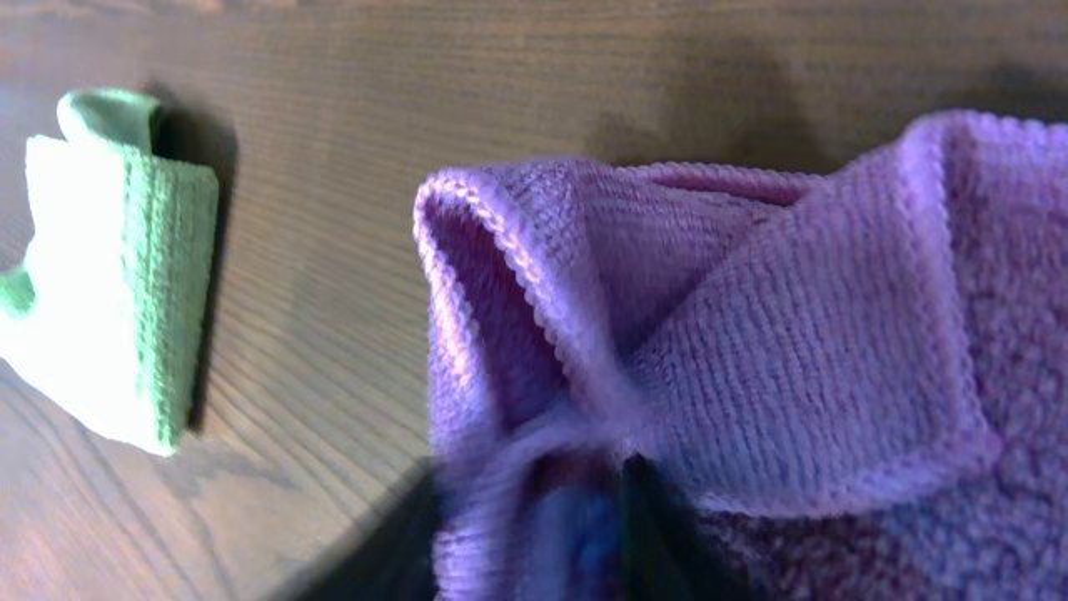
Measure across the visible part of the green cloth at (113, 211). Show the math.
Physical size ≈ 16.0 cm
Edge pixels: (83, 422), (131, 94)
Size in pixels = √((131 − 83)² + (422 − 94)²) = 331 px
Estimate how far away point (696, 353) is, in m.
0.084
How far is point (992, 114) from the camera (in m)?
0.101
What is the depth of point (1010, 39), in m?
0.100
